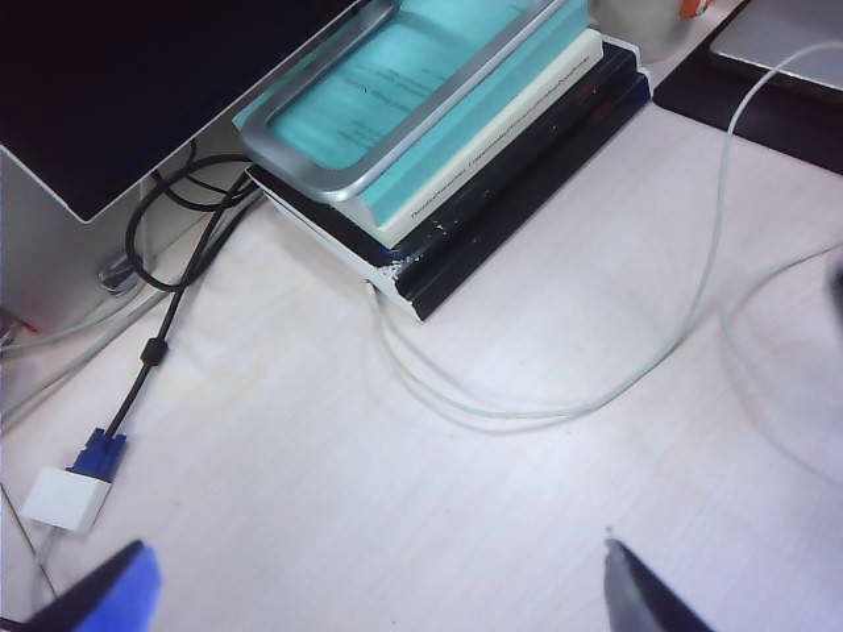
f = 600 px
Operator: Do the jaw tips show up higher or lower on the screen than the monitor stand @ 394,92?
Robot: lower
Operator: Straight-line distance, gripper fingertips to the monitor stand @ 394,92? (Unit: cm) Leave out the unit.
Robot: 43.8
